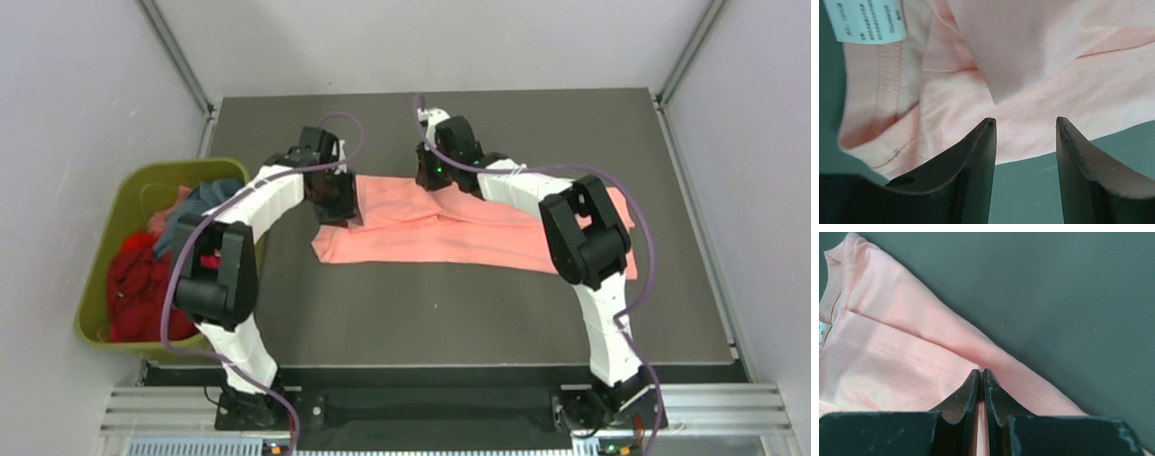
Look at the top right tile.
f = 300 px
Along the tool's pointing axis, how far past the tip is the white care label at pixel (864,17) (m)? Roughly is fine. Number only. 0.04
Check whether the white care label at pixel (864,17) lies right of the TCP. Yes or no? no
